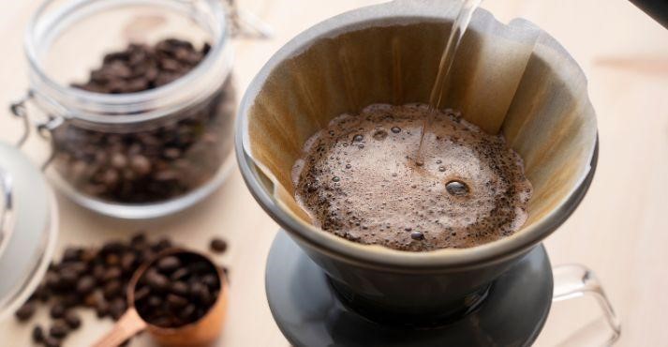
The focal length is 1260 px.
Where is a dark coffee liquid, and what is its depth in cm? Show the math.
Position in the image: (405, 190)
Endpoints: (294, 168), (530, 192)
Span in the image = sqrt((530 - 294)^2 + (192 - 168)^2) = 237 px
Real span: about 7.8 cm
Depth = focal length * real span / span in the image = 1260 * 7.8 / 237 = 41.5 cm
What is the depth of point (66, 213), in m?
0.581
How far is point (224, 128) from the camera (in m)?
0.584
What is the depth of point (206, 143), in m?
0.574
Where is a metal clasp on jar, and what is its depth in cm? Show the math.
Position in the image: (38, 125)
Endpoints: (21, 98), (54, 156)
Span in the image = sqrt((54 - 21)^2 + (156 - 98)^2) = 67 px
Real span: about 3.0 cm
Depth = focal length * real span / span in the image = 1260 * 3.0 / 67 = 56.4 cm
